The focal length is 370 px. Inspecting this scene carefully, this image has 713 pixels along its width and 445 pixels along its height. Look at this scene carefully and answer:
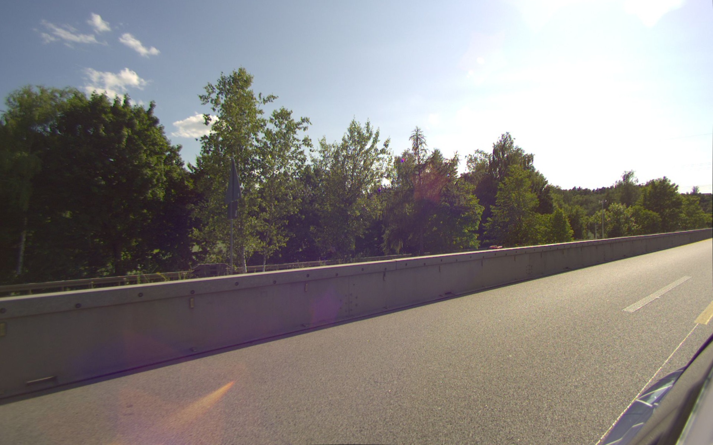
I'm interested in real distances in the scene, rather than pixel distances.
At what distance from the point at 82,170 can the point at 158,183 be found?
4620 millimetres

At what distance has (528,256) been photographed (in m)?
9.22

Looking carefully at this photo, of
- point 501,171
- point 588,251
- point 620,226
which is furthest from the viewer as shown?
point 501,171

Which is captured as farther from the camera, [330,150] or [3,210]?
[3,210]

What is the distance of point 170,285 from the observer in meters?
7.83

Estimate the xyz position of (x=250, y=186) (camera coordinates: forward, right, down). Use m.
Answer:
(11.88, -3.26, -0.99)

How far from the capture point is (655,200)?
46.9 metres

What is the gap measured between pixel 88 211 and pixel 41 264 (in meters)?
3.84

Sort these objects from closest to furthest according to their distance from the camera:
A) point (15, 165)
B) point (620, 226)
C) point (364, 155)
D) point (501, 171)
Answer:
point (364, 155)
point (15, 165)
point (620, 226)
point (501, 171)

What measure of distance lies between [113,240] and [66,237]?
409cm

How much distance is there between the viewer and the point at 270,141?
13375 mm

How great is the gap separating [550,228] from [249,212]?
22266 mm

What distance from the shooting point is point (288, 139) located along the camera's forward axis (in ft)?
44.4

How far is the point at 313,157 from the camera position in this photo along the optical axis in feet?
45.2

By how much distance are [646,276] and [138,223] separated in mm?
30358

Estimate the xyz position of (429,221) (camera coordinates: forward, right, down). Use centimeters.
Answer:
(1769, 372, 14)

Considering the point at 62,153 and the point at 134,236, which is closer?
the point at 62,153

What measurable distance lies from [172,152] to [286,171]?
17966mm

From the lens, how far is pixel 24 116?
2255 centimetres

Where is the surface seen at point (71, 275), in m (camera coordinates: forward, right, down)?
(22.41, -17.04, 3.37)

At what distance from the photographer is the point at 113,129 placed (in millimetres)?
23273

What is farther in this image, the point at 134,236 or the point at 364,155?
the point at 134,236

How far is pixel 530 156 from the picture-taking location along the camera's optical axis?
183ft
